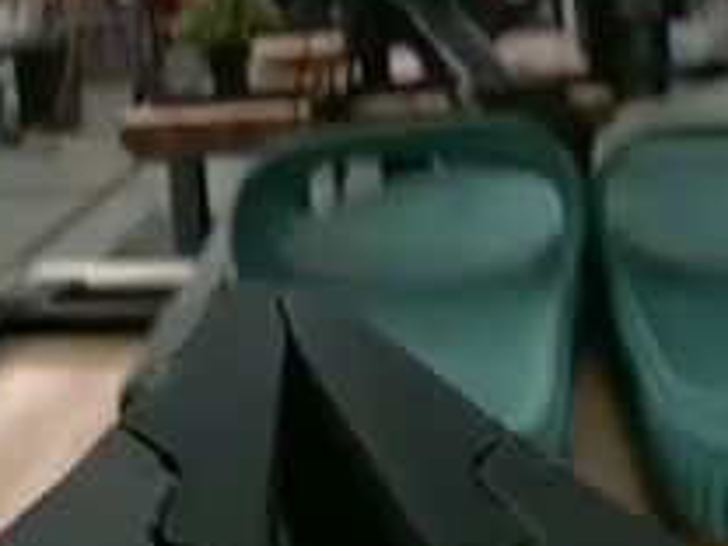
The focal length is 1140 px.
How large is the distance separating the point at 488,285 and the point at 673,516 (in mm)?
86

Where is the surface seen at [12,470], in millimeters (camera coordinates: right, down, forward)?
(-195, 110, 621)

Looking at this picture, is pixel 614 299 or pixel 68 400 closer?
pixel 614 299

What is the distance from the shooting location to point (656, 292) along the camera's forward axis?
30.3 centimetres

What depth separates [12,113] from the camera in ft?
19.94

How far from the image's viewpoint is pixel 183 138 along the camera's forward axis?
1.85 metres

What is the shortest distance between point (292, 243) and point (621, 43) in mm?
593

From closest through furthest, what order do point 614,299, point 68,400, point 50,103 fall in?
point 614,299, point 68,400, point 50,103

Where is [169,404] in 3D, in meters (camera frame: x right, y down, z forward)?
(-0.013, 0.009, 0.078)

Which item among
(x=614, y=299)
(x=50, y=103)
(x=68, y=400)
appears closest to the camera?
(x=614, y=299)

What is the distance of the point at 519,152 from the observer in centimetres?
34.2

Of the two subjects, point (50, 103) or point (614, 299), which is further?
point (50, 103)

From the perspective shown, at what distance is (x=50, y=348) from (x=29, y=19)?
17.899 ft

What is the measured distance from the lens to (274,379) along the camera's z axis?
84mm

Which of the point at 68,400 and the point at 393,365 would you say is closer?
the point at 393,365

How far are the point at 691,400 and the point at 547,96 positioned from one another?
546 millimetres

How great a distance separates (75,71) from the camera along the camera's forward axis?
600.9 centimetres

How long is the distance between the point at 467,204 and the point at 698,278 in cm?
7.3

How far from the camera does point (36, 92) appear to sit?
6.00m

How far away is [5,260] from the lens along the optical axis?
4396 millimetres

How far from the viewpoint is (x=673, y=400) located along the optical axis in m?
0.24

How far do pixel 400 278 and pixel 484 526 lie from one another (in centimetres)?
25.4

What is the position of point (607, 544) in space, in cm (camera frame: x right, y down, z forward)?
(1.2, 1.4, 6.4)
